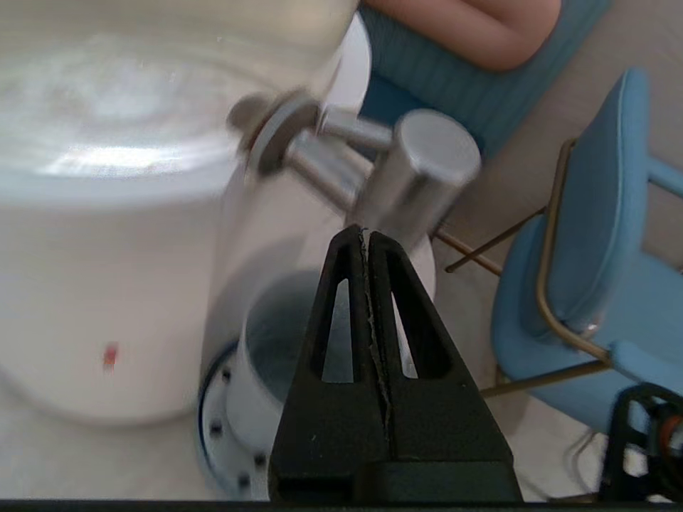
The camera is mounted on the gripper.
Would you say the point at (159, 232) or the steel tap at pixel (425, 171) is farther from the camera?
My answer is the point at (159, 232).
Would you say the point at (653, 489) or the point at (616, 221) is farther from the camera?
My answer is the point at (616, 221).
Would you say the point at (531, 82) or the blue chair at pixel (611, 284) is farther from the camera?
My answer is the point at (531, 82).
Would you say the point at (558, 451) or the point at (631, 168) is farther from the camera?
My answer is the point at (558, 451).
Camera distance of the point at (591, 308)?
Around 667 mm.
